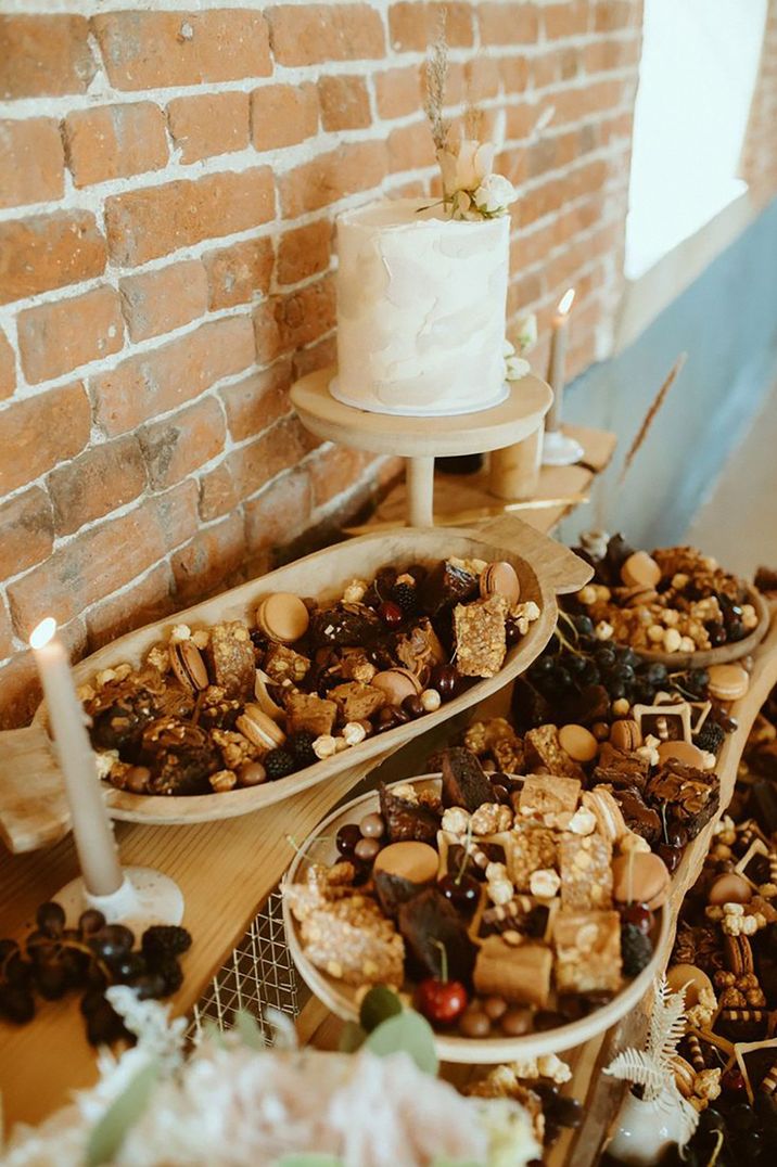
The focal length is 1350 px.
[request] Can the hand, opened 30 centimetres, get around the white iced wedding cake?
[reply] Yes
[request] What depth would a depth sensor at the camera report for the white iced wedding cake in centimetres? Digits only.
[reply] 112.6
